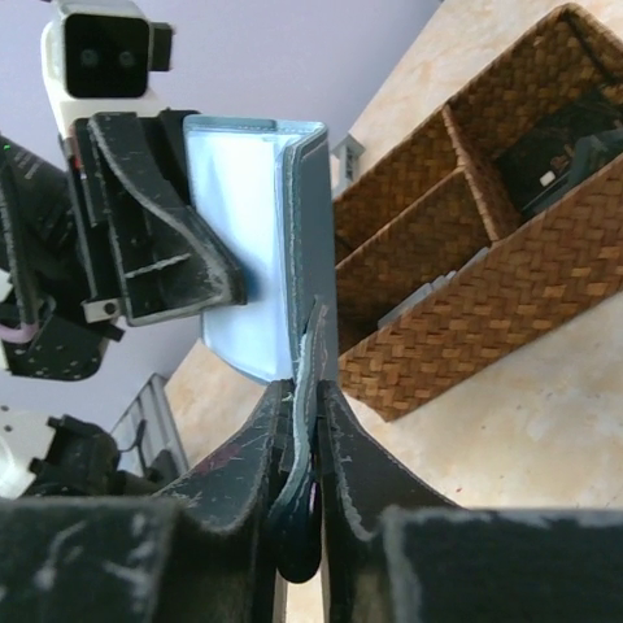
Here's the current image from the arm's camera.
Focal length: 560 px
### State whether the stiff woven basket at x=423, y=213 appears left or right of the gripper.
right

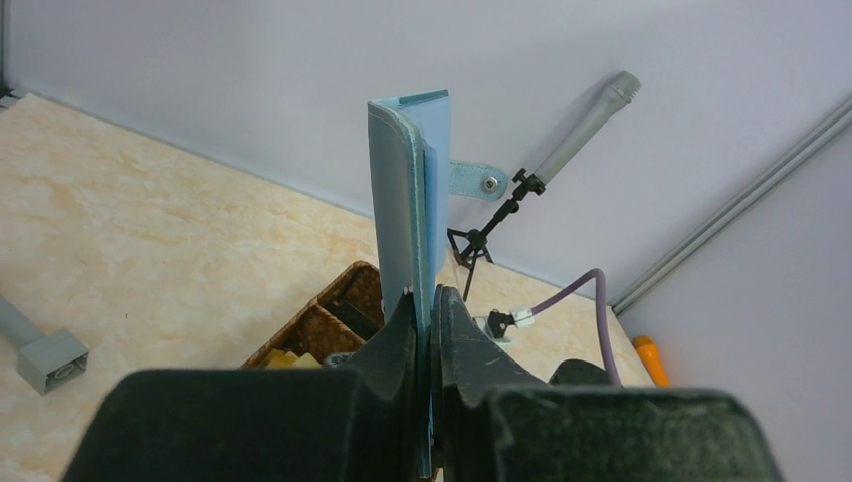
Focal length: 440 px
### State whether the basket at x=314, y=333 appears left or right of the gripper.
left

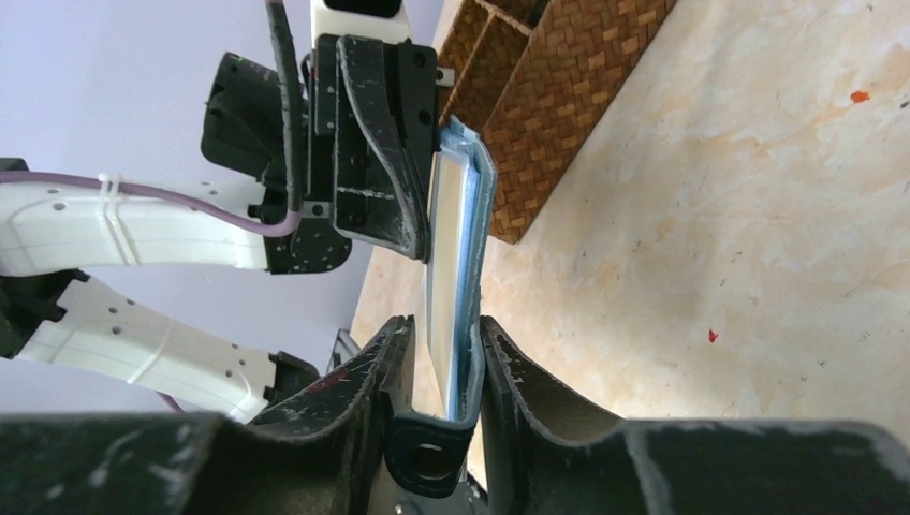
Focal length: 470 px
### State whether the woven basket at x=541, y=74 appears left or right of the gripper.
right

